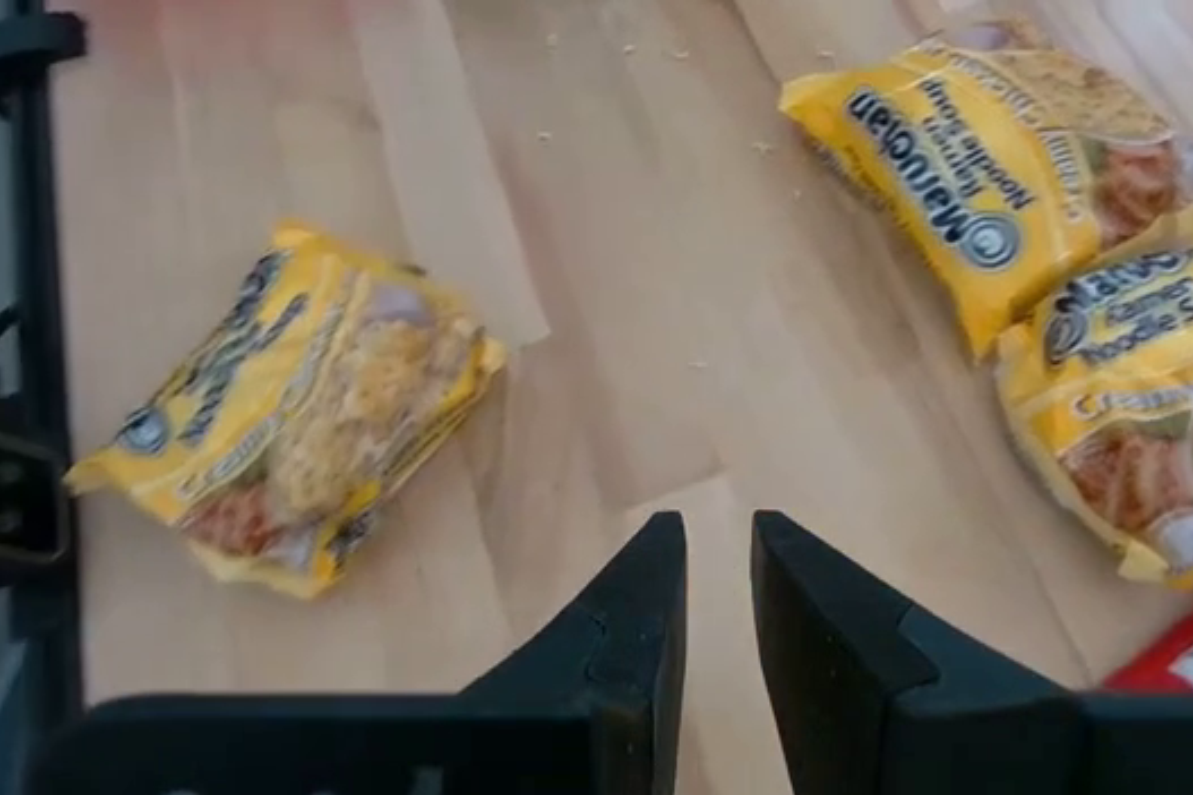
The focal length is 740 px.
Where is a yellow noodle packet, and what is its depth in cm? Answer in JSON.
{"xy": [306, 408], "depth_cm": 25.3}
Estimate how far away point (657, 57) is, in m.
0.35
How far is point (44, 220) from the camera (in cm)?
33.3
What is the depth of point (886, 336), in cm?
29.8
